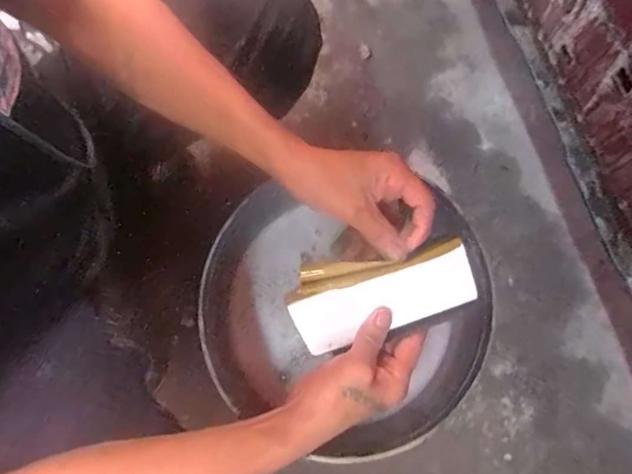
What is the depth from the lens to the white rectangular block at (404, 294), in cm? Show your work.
Opposite edges: (294, 324), (471, 271)
Physical size across the line of sight ≈ 17.0 cm
Size in the image = √((471 - 294)² + (324 - 271)²) = 185 px
Focal length ≈ 410 px
Distance = focal length × physical size / size in the image = 410 × 17.0 / 185 = 37.7 cm
